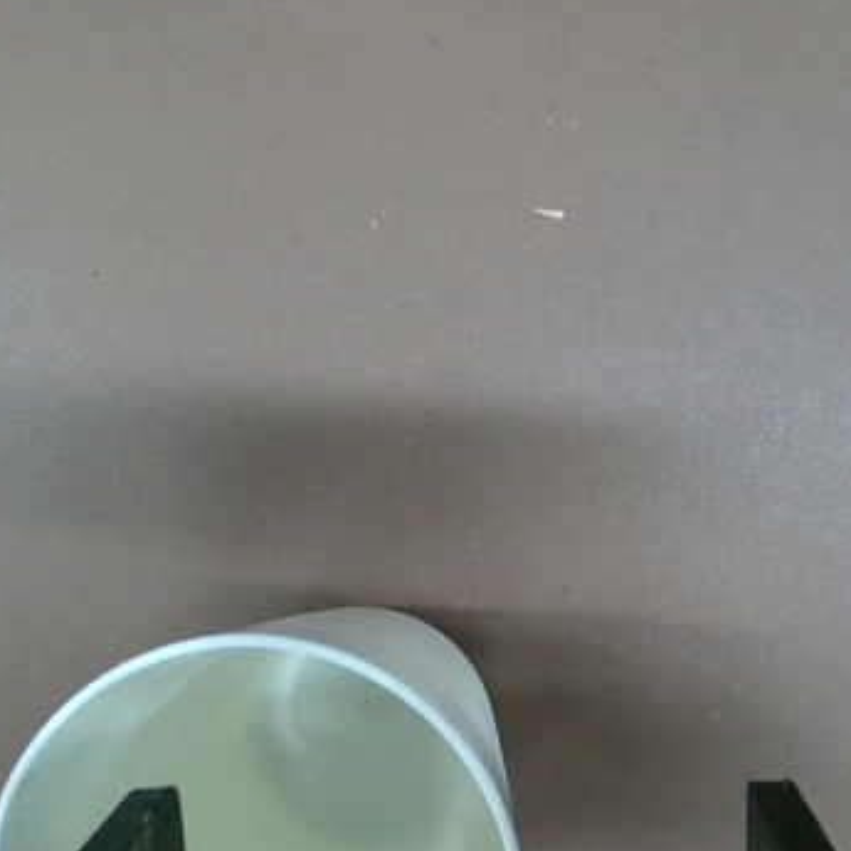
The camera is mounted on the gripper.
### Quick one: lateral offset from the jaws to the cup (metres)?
left by 0.033

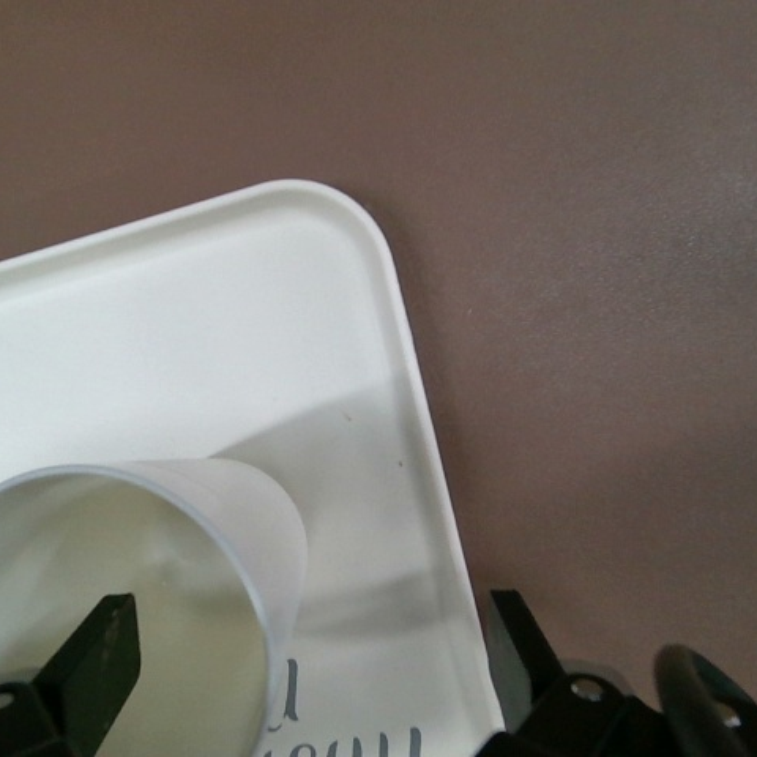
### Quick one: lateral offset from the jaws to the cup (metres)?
left by 0.072

